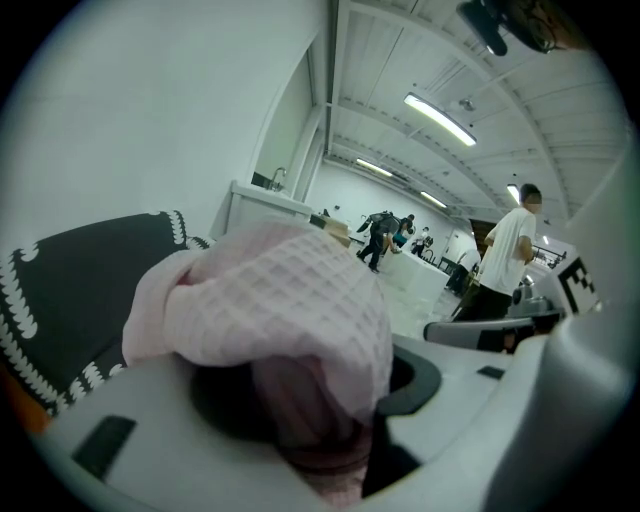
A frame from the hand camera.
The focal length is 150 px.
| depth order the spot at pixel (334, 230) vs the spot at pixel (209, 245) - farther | the spot at pixel (334, 230) |
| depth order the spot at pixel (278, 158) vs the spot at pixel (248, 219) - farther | the spot at pixel (278, 158) |
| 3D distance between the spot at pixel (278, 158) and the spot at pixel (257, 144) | 0.97 meters |
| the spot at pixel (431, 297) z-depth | 2.38 meters |
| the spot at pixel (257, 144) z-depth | 0.83 meters |
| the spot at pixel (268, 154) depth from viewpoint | 1.35 meters |
